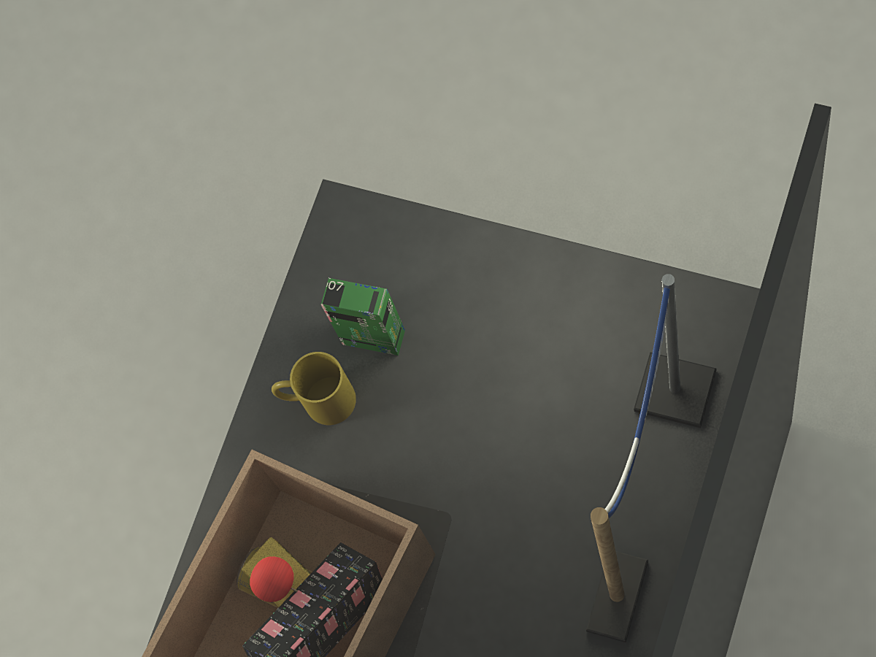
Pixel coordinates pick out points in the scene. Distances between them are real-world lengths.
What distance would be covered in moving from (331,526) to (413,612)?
176 mm

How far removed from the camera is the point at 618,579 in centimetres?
248.5

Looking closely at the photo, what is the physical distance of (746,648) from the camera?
3188 mm

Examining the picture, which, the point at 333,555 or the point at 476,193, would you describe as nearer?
the point at 333,555

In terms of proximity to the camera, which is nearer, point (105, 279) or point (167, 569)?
point (167, 569)

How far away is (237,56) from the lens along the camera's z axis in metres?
3.733

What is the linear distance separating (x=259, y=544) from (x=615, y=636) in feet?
1.743

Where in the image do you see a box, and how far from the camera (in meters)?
(363,316), 2.652 meters

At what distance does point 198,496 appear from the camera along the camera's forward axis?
11.223 ft

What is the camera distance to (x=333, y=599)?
99.18 inches

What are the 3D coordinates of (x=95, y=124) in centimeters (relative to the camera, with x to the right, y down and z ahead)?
(-68.1, -40.6, 372.3)

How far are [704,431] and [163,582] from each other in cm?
115.7

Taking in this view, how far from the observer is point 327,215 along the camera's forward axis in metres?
2.885

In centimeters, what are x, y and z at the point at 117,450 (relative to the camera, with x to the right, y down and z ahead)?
(-59.4, 22.7, 347.4)

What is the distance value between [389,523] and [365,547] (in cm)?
15.6

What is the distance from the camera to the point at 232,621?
2678mm

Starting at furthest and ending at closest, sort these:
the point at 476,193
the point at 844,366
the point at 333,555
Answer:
the point at 476,193, the point at 844,366, the point at 333,555

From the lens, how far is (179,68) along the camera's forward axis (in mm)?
3742
